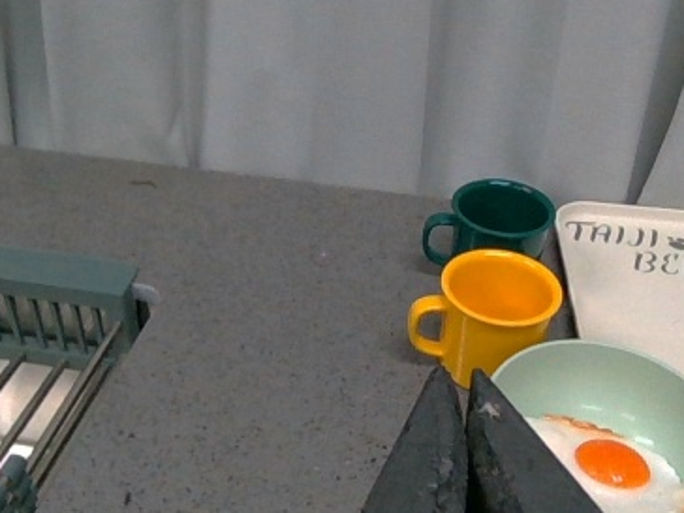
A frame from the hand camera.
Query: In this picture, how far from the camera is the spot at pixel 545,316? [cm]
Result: 43.9 cm.
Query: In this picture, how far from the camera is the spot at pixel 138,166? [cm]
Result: 73.4 cm.
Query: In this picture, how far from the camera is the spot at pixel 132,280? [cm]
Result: 57.3 cm.
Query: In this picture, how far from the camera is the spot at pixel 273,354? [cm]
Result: 50.9 cm.
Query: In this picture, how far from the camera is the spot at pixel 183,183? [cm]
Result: 70.7 cm.
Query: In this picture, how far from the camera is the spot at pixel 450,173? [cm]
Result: 68.1 cm.
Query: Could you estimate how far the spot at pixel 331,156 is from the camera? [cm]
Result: 68.9 cm.
